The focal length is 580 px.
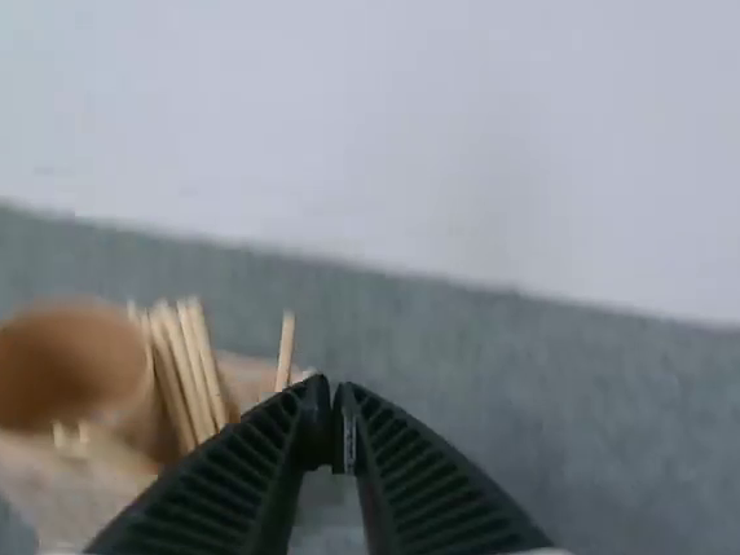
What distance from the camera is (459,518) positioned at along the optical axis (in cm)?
8.5

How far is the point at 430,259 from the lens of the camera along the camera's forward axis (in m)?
0.58

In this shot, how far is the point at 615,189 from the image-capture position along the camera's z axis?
0.48m

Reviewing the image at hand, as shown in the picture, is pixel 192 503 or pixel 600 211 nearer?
pixel 192 503

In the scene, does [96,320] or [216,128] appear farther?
[216,128]

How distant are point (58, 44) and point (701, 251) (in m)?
0.57

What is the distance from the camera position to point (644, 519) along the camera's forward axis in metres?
0.43

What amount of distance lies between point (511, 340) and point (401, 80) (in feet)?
0.81

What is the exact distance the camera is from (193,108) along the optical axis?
0.49 meters

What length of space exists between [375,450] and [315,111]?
40.8 cm

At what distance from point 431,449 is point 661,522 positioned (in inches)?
16.71

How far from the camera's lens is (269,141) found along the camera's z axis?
19.72 inches

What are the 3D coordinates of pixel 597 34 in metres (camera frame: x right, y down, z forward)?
(0.154, -0.165, 0.395)

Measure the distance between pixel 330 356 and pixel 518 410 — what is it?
0.16m

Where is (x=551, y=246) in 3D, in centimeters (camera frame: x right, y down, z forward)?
(17.0, -2.9, 54.4)

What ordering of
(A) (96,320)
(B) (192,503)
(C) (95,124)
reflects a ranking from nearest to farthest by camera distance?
(B) (192,503)
(A) (96,320)
(C) (95,124)

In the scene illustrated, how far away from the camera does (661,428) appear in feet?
1.61

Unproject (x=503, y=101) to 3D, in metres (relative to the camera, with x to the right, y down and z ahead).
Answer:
(0.101, -0.133, 0.442)

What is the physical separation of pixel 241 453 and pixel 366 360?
388mm

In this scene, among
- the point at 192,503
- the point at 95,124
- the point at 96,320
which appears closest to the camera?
the point at 192,503

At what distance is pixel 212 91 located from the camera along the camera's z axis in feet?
1.55

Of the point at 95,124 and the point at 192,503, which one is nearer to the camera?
the point at 192,503

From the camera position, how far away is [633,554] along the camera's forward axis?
1.362 ft
